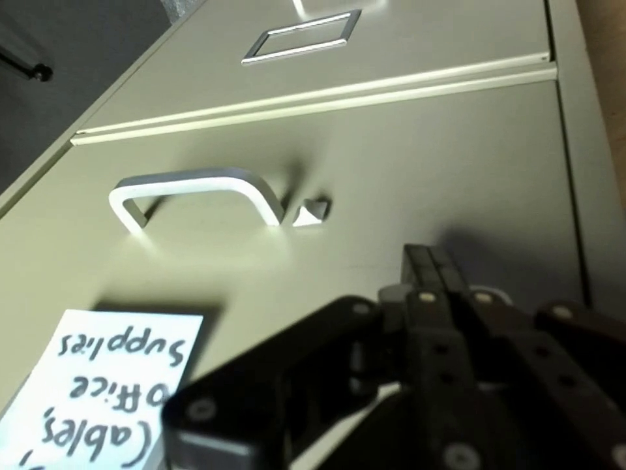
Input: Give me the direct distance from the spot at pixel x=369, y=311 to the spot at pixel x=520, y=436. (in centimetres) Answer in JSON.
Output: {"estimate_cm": 4.5}
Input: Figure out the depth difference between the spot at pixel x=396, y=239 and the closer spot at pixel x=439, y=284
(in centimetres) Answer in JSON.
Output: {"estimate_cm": 11.9}
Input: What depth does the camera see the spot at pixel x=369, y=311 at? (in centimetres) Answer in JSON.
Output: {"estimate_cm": 11.8}
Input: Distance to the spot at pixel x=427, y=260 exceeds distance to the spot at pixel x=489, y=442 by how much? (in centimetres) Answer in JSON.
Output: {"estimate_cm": 8.1}
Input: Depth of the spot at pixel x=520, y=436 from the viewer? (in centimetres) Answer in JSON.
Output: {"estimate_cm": 8.2}
